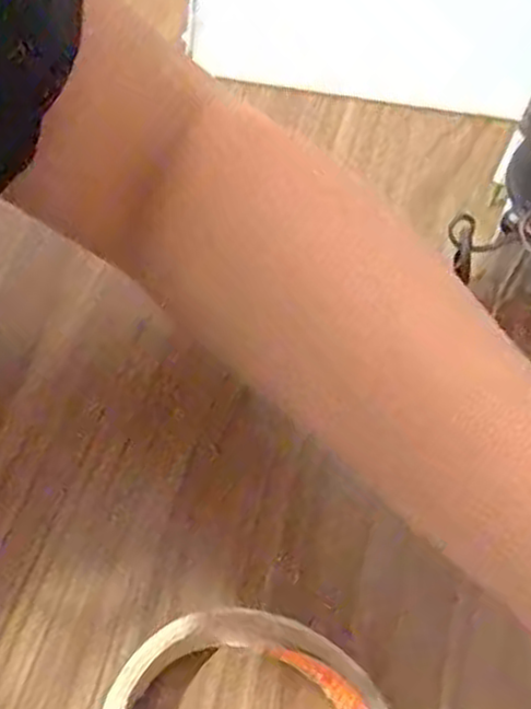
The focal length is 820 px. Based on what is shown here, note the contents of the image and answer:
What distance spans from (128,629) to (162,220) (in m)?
0.14

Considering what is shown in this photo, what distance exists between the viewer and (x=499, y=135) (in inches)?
18.13

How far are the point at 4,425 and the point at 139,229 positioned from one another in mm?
93

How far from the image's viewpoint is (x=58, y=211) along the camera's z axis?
11.27 inches

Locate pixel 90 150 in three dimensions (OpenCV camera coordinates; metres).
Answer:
(-0.058, -0.066, 0.279)

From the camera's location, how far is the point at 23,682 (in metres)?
0.25

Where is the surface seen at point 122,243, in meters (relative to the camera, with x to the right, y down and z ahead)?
(-0.049, -0.037, 0.285)

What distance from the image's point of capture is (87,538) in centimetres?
28.3

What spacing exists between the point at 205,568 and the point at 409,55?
516 millimetres

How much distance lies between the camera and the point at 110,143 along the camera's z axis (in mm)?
276

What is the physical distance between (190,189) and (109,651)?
0.15 meters

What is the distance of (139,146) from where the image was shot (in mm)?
273

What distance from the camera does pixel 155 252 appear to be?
0.28m

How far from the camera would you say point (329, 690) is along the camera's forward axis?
9.90 inches

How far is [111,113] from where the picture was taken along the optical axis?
0.898 ft

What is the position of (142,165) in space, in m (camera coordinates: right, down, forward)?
(-0.040, -0.060, 0.274)
